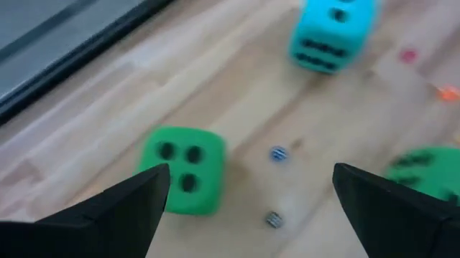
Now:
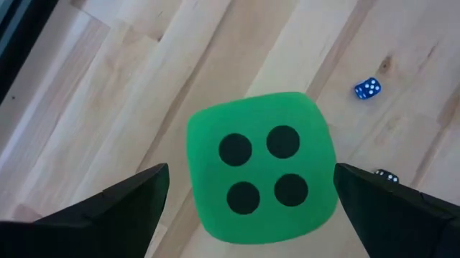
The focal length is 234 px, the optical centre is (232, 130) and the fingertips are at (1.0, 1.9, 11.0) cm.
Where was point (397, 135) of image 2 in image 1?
[291, 192]
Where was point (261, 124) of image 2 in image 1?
[188, 142]
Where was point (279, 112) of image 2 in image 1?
[202, 139]
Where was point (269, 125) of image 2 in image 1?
[192, 143]
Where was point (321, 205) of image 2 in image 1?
[203, 198]
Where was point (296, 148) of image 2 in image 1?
[200, 161]
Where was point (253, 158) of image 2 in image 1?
[175, 158]
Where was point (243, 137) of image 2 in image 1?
[176, 145]
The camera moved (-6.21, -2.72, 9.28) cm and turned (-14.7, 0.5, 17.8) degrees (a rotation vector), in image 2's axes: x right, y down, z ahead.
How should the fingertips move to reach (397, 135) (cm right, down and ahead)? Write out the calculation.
Same point in image 1: (291, 192)
Lens distortion: small
Without the rotation = (291, 192) rotated by (14.7, -0.5, -17.8) degrees = (294, 112)
Shift in x = 294 - 397 = -103 px
Pixels from centre = 294 - 232 = 62 px
Depth = (focal length × move right - pixels from centre × move ahead) / shift = (234 × (-6.21) - 62 × 9.28) / (-103) = (-1453.14 - 575.36) / (-103) = -2028.5 / (-103) = 19.7 cm
Right of the camera ≈ 14.1 cm
Down from the camera ≈ 0.4 cm
From the fingertips = (right, down, depth) - fingertips = (14.1, 0.4, 19.7) - (1.0, 1.9, 11.0) = (13.1, -1.5, 8.7) cm
Is that point where the fingertips would close? no
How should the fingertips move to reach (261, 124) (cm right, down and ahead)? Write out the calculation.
Same point in image 1: (188, 142)
Lens distortion: small
Without the rotation = (188, 142) rotated by (14.7, -0.5, -17.8) degrees = (182, 96)
Shift in x = 182 - 261 = -79 px
Pixels from centre = 182 - 232 = -50 px
Depth = (focal length × move right - pixels from centre × move ahead) / shift = (234 × (-6.21) - (-50) × 9.28) / (-79) = (-1453.14 - (-464)) / (-79) = -989.14 / (-79) = 12.5 cm
Right of the camera = (x - centre x) × depth / focal length = (261 - 232) × 12.5 / 234 = 1.5 cm
Down from the camera = (y - centre y) × depth / focal length = (124 - 130) × 12.5 / 234 = -0.3 cm
From the fingertips = (right, down, depth) - fingertips = (1.5, -0.3, 12.5) - (1.0, 1.9, 11.0) = (0.5, -2.2, 1.5) cm
Is that point where the fingertips would close? no
